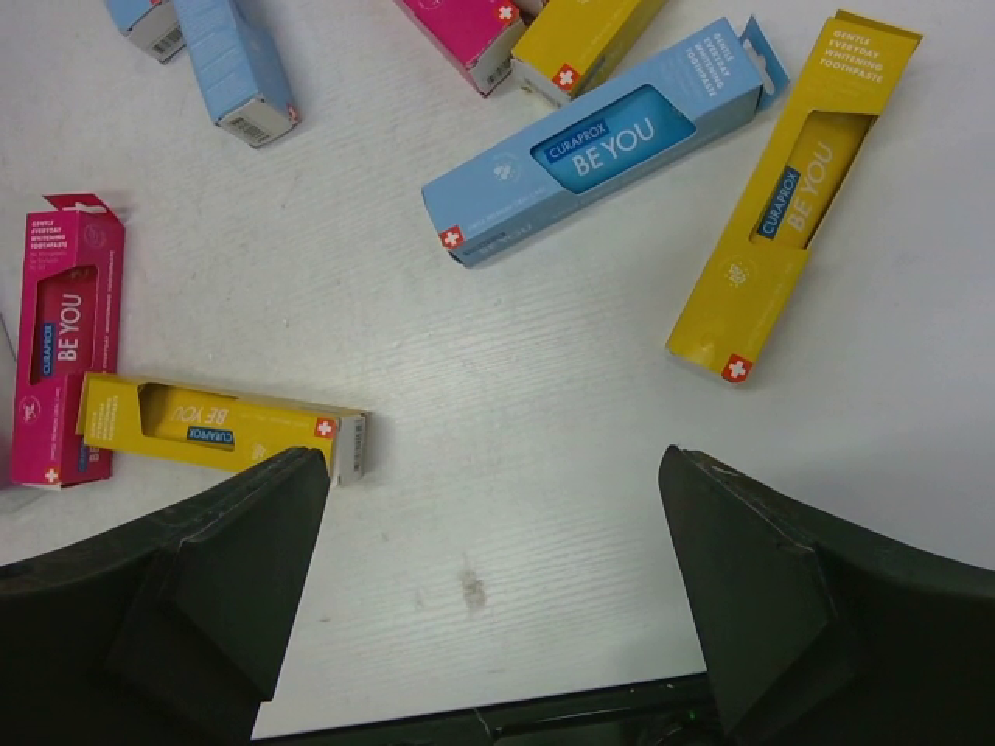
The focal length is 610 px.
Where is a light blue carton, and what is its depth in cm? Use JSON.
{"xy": [703, 86], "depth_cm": 26.4}
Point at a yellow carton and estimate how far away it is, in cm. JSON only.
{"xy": [858, 61], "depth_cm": 24.7}
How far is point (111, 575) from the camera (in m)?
0.07
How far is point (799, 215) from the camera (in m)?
0.26
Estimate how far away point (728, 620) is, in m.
0.11
